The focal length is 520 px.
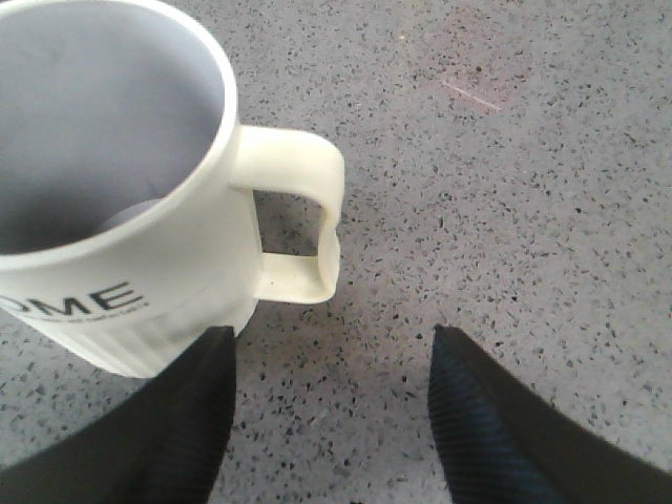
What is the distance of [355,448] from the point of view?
0.172 metres

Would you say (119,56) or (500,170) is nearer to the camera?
(119,56)

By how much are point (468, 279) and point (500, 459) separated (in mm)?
130

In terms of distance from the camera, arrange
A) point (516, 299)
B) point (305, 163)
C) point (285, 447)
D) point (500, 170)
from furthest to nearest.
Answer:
point (500, 170) → point (516, 299) → point (285, 447) → point (305, 163)

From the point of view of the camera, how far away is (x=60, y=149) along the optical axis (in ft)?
0.564

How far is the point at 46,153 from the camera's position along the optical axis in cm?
16.9

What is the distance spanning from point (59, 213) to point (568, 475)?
0.182 metres

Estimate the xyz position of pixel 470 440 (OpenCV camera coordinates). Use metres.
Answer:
(0.024, 0.035, 0.090)

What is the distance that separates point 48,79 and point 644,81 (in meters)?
0.260

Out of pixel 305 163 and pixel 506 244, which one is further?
pixel 506 244

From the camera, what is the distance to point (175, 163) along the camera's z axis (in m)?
0.192

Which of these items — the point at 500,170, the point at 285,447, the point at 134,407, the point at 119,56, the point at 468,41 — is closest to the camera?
the point at 134,407

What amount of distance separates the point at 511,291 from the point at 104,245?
0.153 m

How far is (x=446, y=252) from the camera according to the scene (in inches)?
8.21

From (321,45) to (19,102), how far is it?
15.5cm

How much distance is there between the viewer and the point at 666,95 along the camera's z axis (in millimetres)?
253

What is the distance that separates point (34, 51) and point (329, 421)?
14.3 centimetres

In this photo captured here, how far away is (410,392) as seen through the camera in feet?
0.595

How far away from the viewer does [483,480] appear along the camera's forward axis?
0.084 metres

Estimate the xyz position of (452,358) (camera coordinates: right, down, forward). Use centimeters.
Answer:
(2.3, 2.3, 9.9)

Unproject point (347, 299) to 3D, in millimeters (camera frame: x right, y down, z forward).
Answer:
(6, 23, 198)

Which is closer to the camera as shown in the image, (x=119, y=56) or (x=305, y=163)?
(x=305, y=163)

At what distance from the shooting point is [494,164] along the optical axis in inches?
9.07
